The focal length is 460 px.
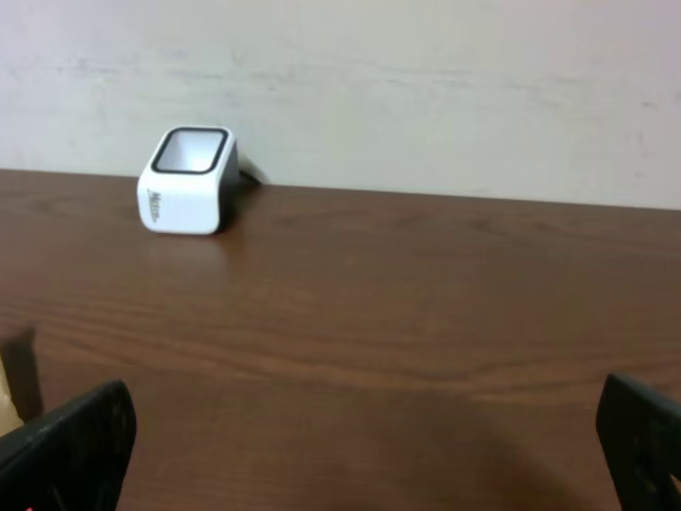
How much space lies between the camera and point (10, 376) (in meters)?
0.329

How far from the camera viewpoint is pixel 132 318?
15.13 inches

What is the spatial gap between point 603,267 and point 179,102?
0.530 m

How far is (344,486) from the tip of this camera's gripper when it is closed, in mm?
187

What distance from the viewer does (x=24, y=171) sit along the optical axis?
2.196ft

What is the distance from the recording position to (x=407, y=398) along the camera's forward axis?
310 mm

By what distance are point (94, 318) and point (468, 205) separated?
0.426 m

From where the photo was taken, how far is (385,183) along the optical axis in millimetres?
603

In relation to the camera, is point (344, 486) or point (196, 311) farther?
point (196, 311)

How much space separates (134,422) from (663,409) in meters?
0.101

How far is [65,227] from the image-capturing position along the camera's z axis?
1.708ft

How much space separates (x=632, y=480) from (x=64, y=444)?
3.92 inches

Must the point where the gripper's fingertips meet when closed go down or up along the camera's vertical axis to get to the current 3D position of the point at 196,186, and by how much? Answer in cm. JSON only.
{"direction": "up", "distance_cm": 10.5}

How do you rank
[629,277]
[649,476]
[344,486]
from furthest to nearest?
[629,277] → [344,486] → [649,476]

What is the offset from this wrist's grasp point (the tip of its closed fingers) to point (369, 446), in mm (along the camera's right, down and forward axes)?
(14, 81, 183)

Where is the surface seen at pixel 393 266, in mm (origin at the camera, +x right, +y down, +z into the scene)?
(53, 10, 453)

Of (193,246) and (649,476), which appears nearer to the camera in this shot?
(649,476)

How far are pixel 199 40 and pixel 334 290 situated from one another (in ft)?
1.157

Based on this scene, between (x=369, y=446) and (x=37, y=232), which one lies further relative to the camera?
(x=37, y=232)

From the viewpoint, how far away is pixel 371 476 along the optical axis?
0.857ft

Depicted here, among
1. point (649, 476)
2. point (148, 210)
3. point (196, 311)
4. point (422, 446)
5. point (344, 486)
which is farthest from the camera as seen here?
point (148, 210)

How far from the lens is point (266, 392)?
315 mm

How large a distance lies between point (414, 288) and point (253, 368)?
0.164m

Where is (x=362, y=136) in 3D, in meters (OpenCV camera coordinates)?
(0.028, -0.149, 0.577)

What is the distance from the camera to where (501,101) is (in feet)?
1.745

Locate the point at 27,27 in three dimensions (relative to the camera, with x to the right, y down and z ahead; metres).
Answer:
(-0.381, -0.278, 0.569)

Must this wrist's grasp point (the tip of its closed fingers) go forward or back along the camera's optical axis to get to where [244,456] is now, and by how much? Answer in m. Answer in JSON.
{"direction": "forward", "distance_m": 0.178}
